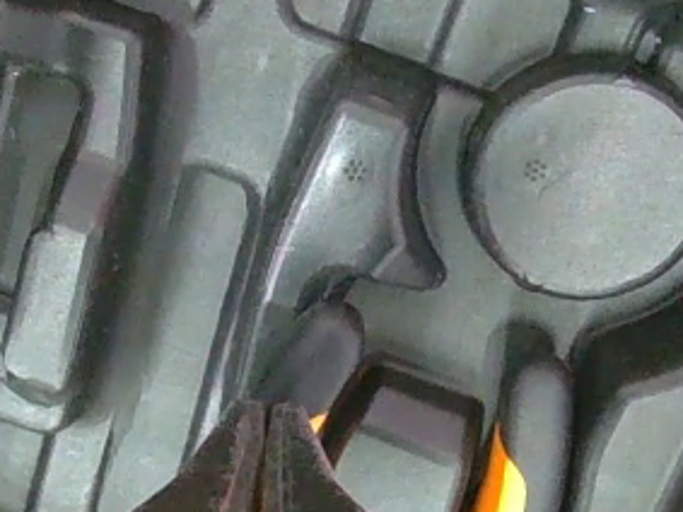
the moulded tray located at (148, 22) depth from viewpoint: 5.8 inches
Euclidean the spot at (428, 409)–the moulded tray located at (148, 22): 3.0 inches
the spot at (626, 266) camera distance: 5.7 inches
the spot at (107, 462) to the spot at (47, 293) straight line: 1.8 inches
